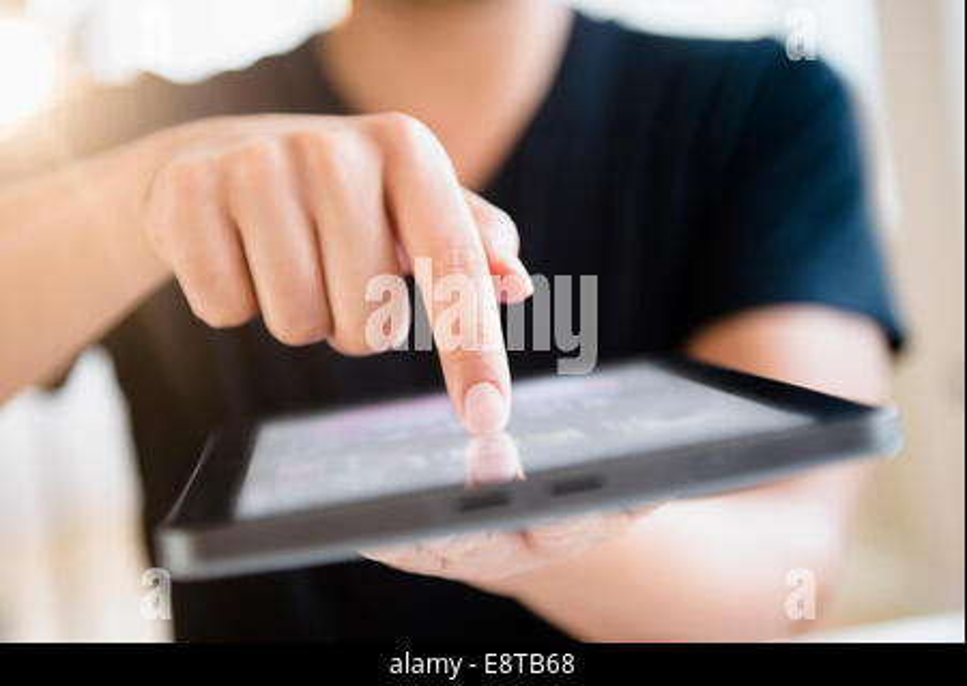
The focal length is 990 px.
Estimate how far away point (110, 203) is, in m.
0.39
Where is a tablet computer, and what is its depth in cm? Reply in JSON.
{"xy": [499, 476], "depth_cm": 28.6}
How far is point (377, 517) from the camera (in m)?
0.27
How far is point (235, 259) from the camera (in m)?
0.33
